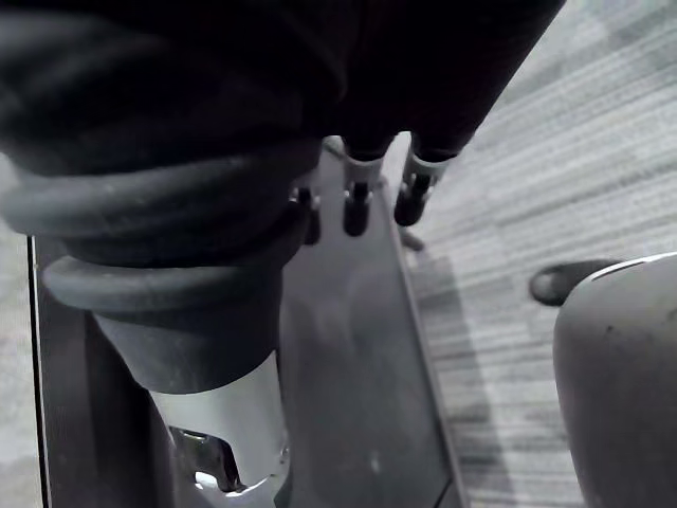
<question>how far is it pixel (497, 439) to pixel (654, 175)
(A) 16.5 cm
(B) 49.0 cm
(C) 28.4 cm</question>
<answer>B</answer>
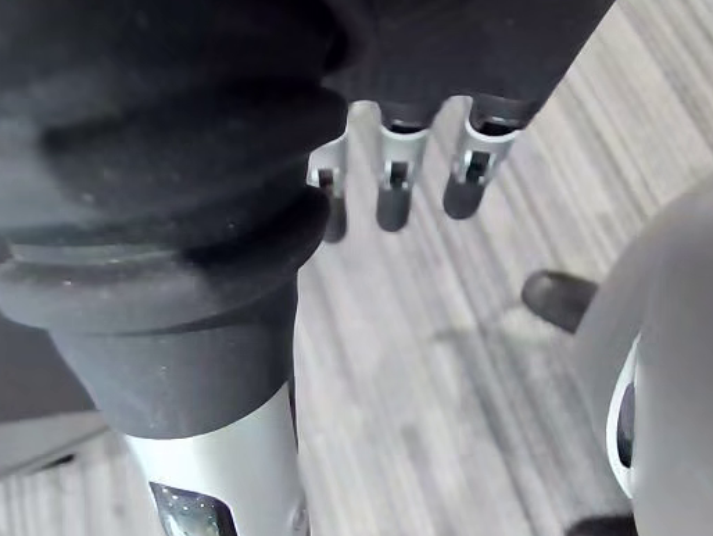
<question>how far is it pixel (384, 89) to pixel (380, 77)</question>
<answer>0.6 cm</answer>
